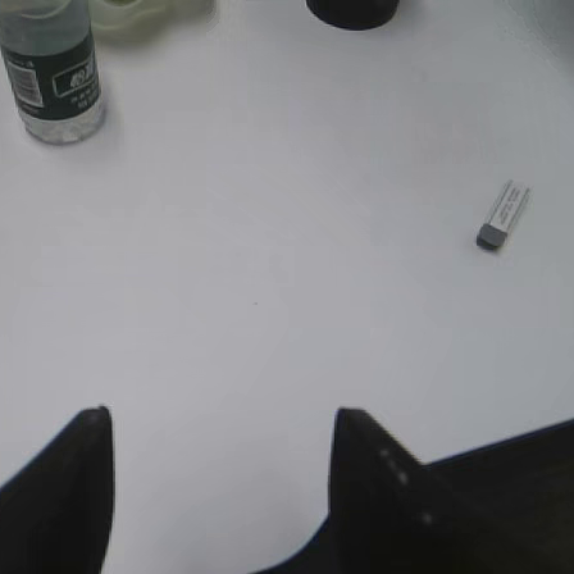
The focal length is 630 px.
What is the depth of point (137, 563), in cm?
30.3
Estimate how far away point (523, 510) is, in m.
1.056
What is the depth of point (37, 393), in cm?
34.6
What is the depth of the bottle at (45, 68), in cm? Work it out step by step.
Physical size ≈ 5.4 cm
Opposite edges: (7, 75), (95, 61)
Apparent size = √((95 − 7)² + (75 − 61)²) = 89 px
Depth = focal length × physical size ÷ apparent size = 630 × 5.4 ÷ 89 = 38.2 cm
